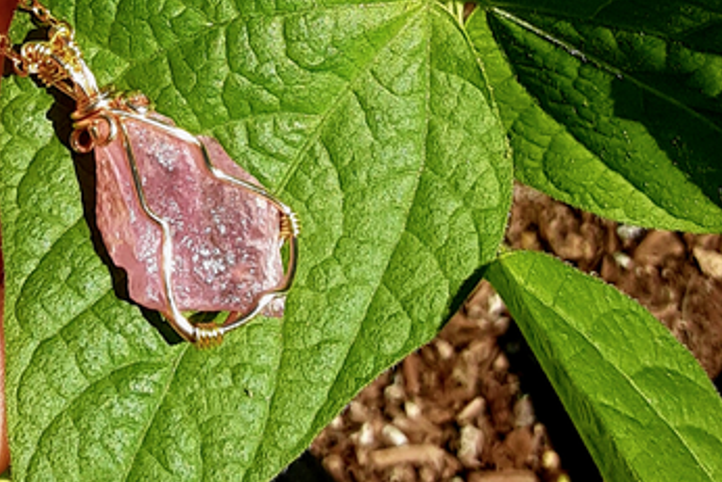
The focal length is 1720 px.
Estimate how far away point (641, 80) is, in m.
0.177
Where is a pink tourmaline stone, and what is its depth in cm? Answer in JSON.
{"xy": [197, 224], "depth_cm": 18.9}
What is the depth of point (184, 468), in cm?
17.0
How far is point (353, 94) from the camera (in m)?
0.181
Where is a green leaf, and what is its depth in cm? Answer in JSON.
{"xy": [295, 128], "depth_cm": 18.0}
